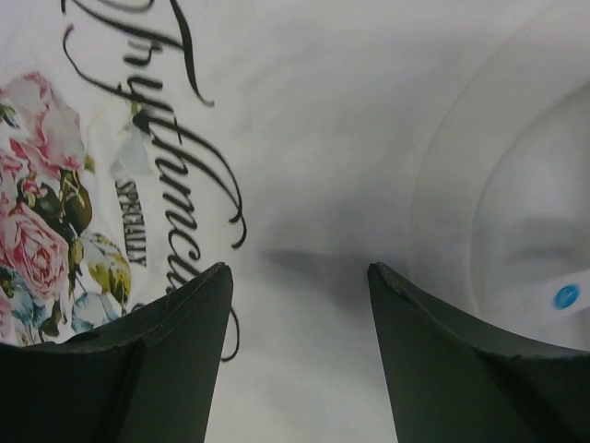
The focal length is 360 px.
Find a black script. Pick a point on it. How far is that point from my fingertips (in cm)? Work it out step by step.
Where the fingertips would meet: at (299, 270), depth ≈ 14.9 cm
Black script: at (134, 223), depth ≈ 18.0 cm
Ahead = object depth - fingertip depth = 18.0 - 14.9 = 3.1 cm
Right of the fingertips ≈ -8.3 cm
Down from the fingertips ≈ -2.0 cm
Straight-line distance = √(ahead² + right² + down²) = √(3.1² + (-8.3)² + (-2.0)²) = 9.1 cm
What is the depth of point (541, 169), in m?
0.120
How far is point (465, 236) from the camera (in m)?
0.135
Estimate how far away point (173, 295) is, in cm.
10.4
